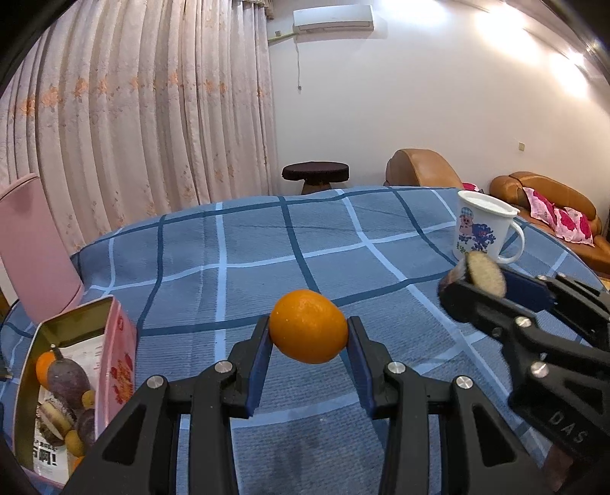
What is the depth value of the blue checked cloth at x=290, y=244 in m?
Answer:
0.34 meters.
I'd like to know the distance between the point at x=336, y=142 and the blue checked cloth at x=290, y=244. [m]
Answer:
2.32 meters.
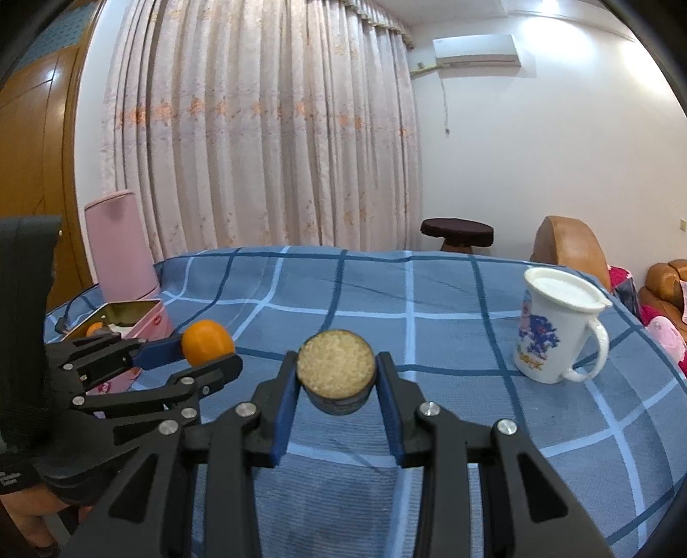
What is the depth value of the point at x=136, y=310 in m?
Answer:
0.32 meters.
I'd like to know the distance between the dark round stool at x=457, y=230 and the point at x=136, y=310. [m]
Answer:
1.97 meters.
